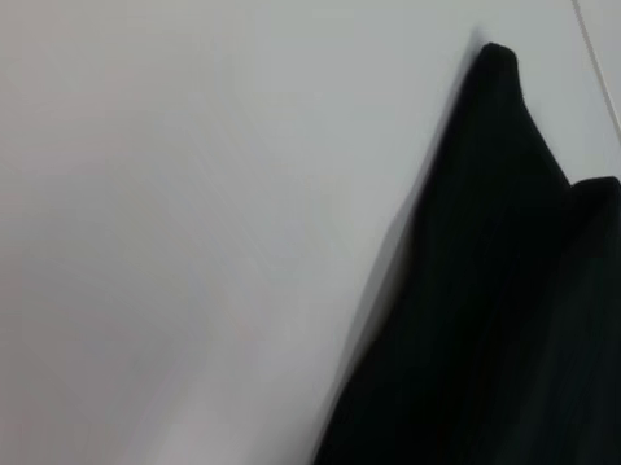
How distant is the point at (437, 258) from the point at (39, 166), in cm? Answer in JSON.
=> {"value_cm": 13.9}
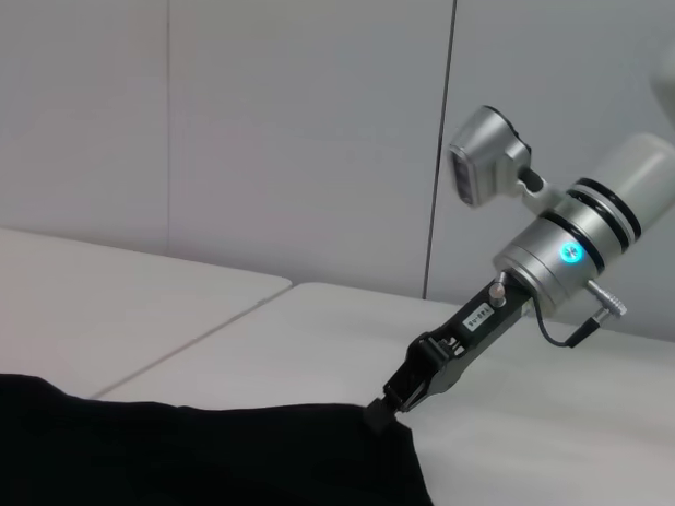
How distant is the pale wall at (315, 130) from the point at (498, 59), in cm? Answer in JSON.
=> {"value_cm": 24.0}
